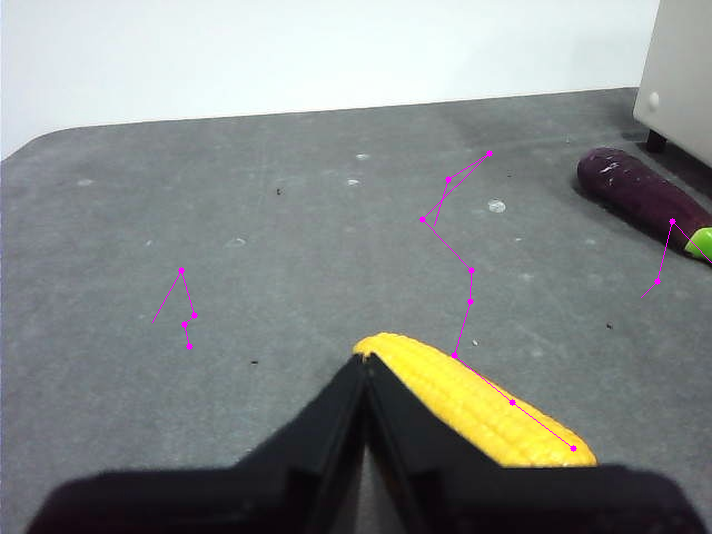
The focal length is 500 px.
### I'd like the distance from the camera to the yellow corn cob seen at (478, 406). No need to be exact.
~21 cm

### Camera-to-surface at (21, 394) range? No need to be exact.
~29 cm

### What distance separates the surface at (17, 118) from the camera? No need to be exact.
~70 cm

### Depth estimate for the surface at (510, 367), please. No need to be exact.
~29 cm

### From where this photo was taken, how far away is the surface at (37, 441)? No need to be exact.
~26 cm

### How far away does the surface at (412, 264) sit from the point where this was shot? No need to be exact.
~38 cm

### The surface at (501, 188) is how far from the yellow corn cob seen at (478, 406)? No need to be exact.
~32 cm

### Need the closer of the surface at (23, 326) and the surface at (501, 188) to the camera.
the surface at (23, 326)

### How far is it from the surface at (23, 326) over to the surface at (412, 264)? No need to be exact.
~27 cm

